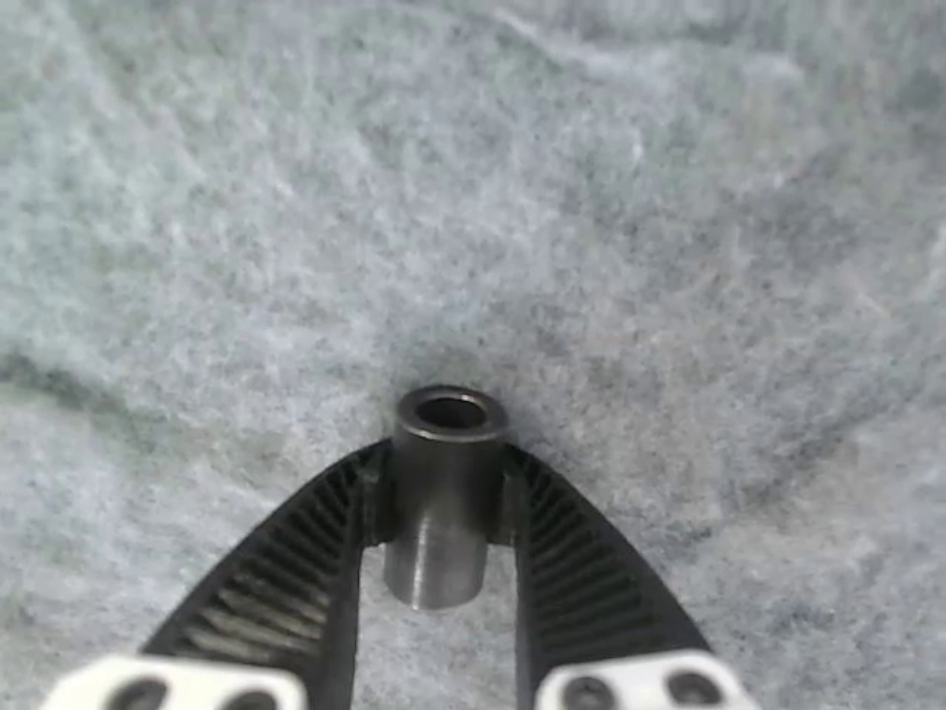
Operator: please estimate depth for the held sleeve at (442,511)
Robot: 105 millimeters
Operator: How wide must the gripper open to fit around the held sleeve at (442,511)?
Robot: 19 millimeters
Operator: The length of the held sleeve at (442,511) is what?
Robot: 38 millimeters
